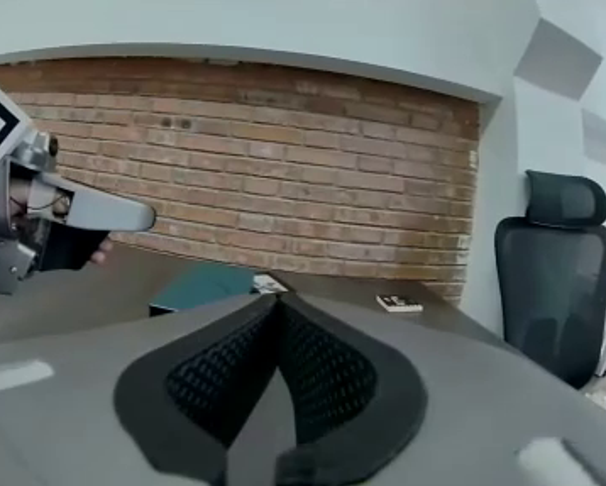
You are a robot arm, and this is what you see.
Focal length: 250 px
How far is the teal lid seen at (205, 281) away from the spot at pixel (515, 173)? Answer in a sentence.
Taking depth into account, the teal lid seen at (205, 281) and the spot at pixel (515, 173) are 94.0cm apart.
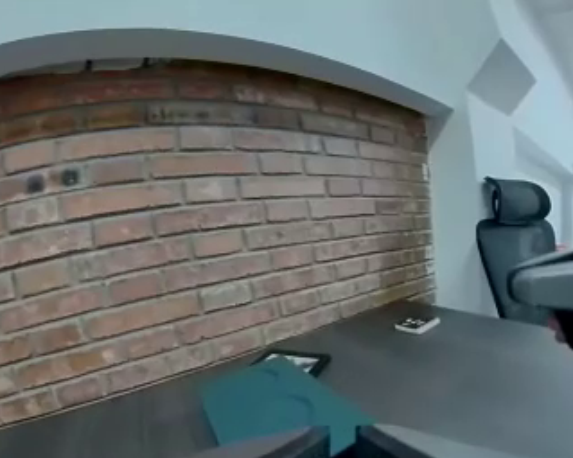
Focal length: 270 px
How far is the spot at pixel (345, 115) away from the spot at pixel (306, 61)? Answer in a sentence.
Taking depth into account, the spot at pixel (345, 115) and the spot at pixel (306, 61) are 22.2cm apart.
